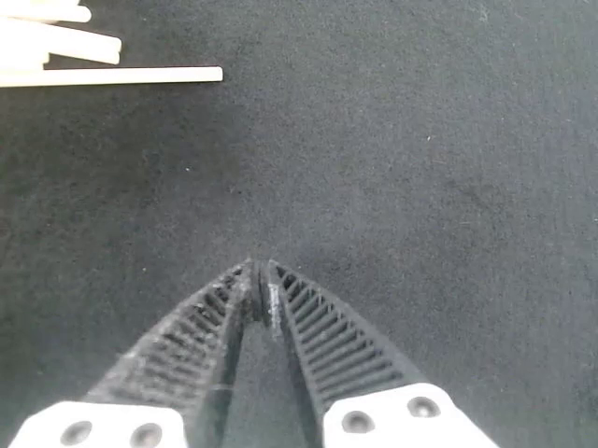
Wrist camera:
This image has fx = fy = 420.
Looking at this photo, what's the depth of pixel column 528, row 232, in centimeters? around 20.4 cm
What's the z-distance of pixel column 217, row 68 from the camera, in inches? around 7.3 in
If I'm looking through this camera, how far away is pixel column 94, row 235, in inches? around 6.2 in
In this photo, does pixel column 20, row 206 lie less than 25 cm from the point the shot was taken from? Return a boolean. true
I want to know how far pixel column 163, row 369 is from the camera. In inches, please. around 3.6 in
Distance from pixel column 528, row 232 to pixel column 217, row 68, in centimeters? around 16.4 cm
